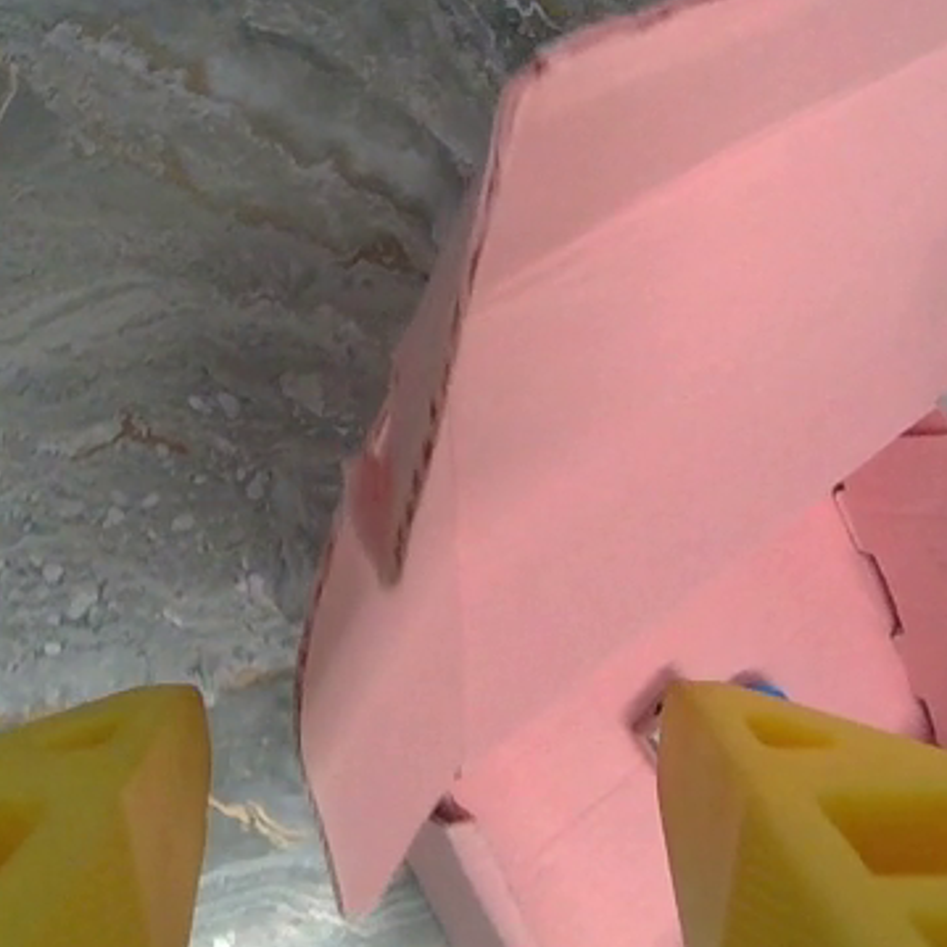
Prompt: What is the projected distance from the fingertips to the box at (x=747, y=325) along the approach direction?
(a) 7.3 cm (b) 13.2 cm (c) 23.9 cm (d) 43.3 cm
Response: (a) 7.3 cm

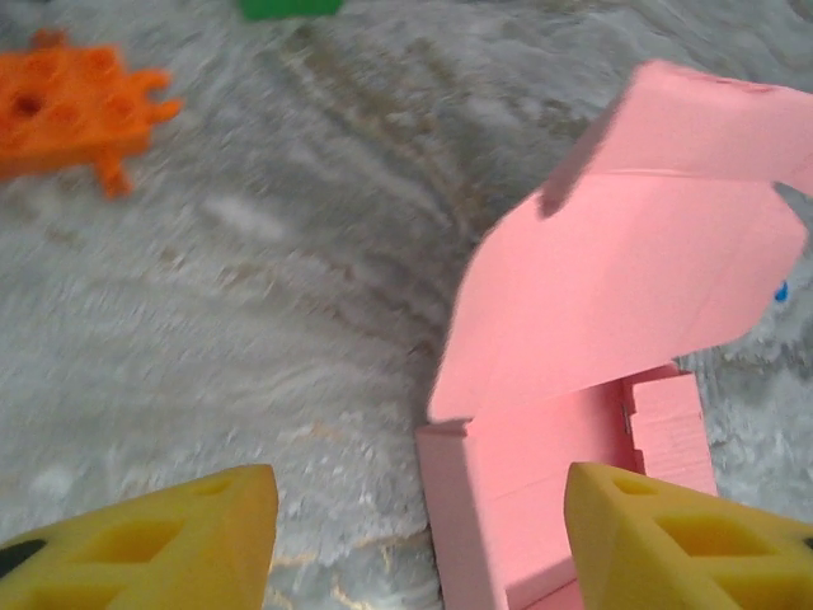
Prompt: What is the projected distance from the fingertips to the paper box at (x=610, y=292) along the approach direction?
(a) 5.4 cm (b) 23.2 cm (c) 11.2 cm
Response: (c) 11.2 cm

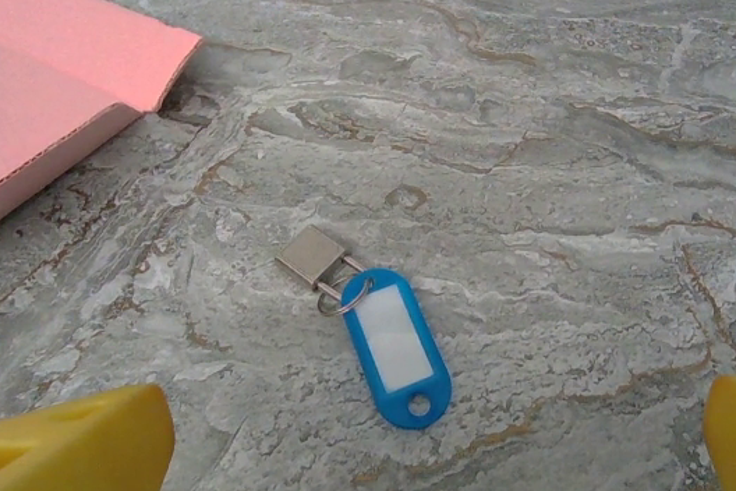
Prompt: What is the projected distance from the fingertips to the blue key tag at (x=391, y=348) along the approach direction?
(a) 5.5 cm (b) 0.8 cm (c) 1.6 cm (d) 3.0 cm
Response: (a) 5.5 cm

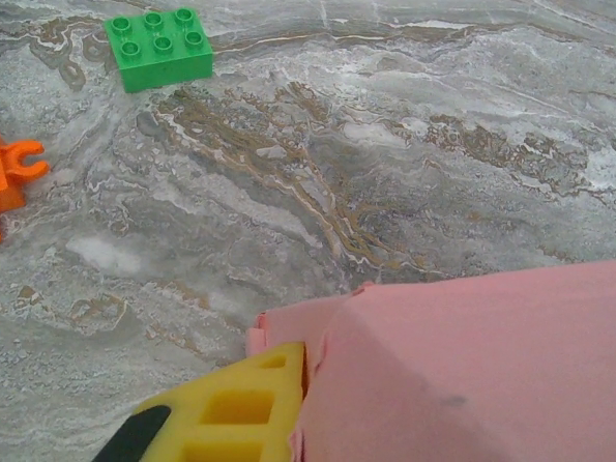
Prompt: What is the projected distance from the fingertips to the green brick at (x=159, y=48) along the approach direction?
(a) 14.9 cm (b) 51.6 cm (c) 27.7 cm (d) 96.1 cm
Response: (a) 14.9 cm

